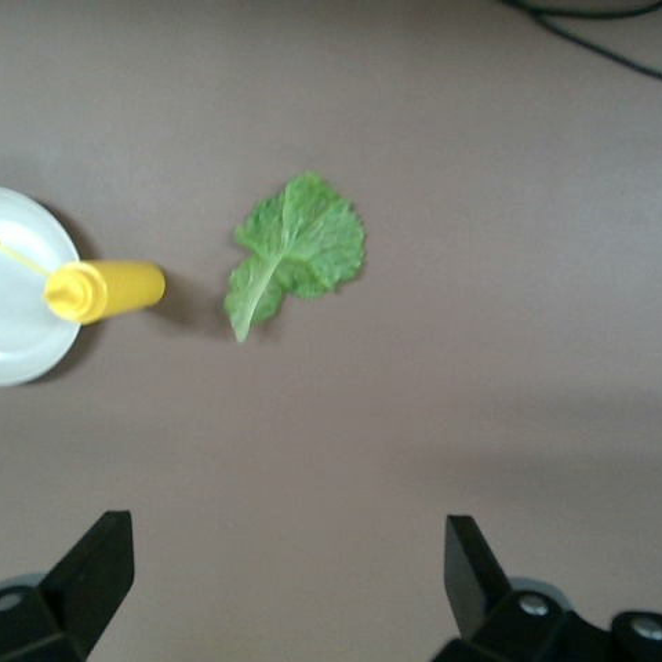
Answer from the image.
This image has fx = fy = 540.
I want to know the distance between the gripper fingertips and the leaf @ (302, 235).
15.4 inches
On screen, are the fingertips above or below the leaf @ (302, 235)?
below
